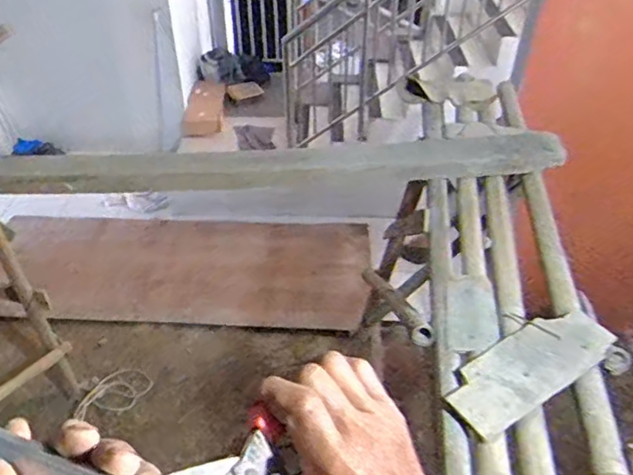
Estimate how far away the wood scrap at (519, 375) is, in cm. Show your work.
Edges: (459, 416), (596, 322)
True size ≈ 31.2 cm
Apparent size = √((596 - 459)² + (416 - 322)²) = 166 px
Focal length ≈ 590 px
Depth = focal length × true size / apparent size = 590 × 31.2 / 166 = 110.9 cm
